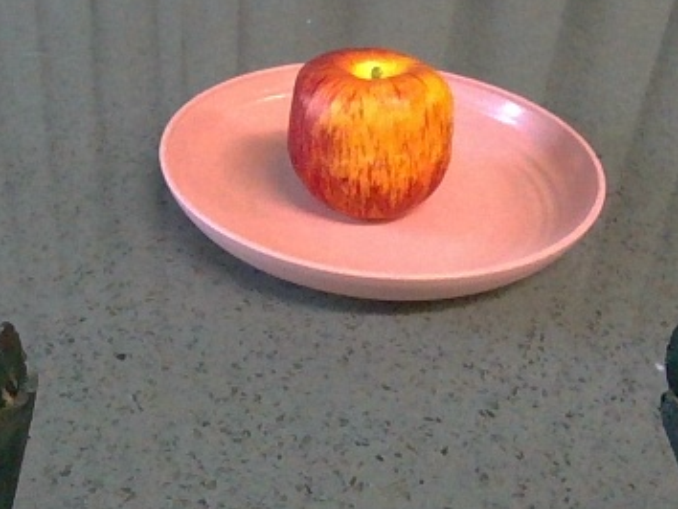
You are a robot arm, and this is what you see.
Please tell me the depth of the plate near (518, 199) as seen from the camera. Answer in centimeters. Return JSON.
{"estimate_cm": 34.7}
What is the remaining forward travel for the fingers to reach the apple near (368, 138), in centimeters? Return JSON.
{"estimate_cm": 18.7}
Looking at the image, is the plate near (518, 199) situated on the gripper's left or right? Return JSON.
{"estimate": "right"}
